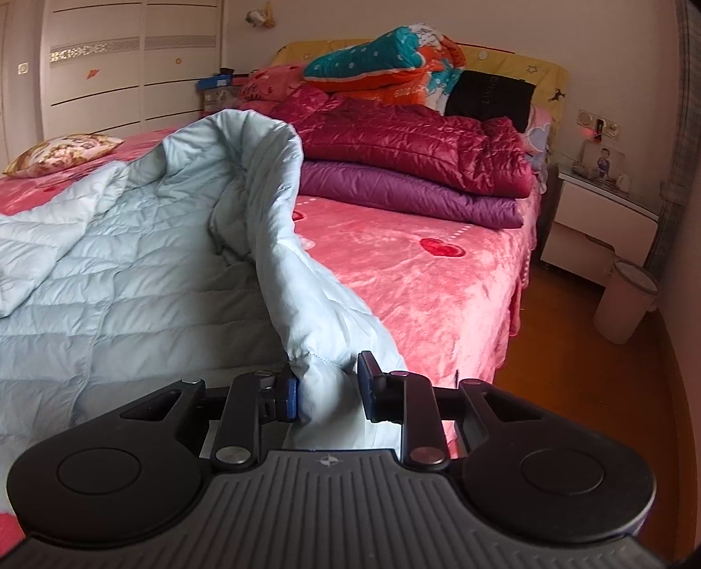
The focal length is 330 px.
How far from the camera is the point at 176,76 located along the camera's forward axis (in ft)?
6.733

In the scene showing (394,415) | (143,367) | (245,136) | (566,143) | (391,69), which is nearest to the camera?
(394,415)

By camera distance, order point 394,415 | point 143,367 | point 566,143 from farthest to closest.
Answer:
point 566,143 > point 143,367 > point 394,415

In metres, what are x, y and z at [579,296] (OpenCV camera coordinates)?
(1.055, 0.054, 1.272)

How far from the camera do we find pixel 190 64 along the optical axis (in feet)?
6.898

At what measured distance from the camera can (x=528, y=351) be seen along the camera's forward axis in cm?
95.0

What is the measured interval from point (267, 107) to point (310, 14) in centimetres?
92.9

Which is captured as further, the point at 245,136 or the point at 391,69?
the point at 391,69

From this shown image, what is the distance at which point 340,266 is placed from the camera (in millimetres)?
359

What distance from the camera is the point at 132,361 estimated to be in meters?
0.179

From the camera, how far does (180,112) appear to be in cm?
225.4

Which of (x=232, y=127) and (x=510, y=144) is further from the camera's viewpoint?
(x=510, y=144)

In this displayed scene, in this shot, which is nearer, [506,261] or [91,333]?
[91,333]

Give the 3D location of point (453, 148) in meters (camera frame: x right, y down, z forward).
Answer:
(0.168, -0.221, 0.493)

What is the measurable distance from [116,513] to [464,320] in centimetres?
31.5

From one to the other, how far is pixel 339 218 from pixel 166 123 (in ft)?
8.403

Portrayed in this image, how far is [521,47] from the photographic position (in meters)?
1.233

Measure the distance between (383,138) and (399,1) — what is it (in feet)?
5.728

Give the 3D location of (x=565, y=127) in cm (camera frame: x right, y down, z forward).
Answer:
(110.3, -79.7, 130.0)

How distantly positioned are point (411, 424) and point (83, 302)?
28.4 cm

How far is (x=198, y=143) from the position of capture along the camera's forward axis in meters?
0.338

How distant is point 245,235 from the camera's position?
30.2cm

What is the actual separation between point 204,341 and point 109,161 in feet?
2.887
